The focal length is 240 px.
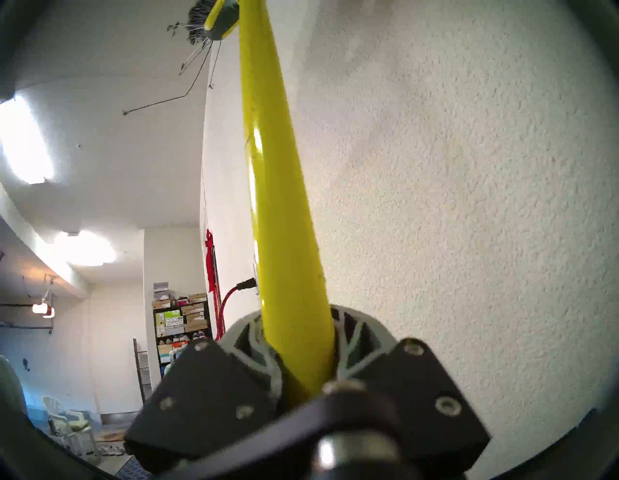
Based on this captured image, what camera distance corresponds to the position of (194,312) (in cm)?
310.4

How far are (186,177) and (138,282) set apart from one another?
3569 millimetres

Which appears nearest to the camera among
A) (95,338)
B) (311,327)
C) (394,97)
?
(311,327)

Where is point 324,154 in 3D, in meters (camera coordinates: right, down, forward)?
(0.027, -0.120, 0.342)

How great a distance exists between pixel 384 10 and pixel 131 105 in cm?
260.4

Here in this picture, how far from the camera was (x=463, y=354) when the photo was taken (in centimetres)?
17.3

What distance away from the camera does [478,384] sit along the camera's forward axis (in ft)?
0.52

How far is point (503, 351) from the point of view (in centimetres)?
14.4

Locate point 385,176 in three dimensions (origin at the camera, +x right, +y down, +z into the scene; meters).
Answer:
(0.082, -0.062, 0.242)

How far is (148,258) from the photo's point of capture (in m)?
3.45

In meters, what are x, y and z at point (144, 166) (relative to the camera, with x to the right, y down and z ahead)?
(-1.924, -0.821, 2.602)

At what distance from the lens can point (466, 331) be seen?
172 millimetres

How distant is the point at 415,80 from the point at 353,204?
146 mm

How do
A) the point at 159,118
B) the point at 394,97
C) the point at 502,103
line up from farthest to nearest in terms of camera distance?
the point at 159,118, the point at 394,97, the point at 502,103

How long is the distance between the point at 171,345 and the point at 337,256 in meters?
3.32

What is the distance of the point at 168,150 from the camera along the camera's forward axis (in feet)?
8.26

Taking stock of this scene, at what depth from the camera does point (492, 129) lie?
14.5cm

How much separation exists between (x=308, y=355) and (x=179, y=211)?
401.8 cm

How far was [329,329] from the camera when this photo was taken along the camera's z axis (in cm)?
8.6

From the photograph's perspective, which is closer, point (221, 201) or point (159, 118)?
point (221, 201)

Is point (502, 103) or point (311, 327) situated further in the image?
point (502, 103)

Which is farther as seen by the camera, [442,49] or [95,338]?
[95,338]

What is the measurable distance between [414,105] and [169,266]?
4.00m
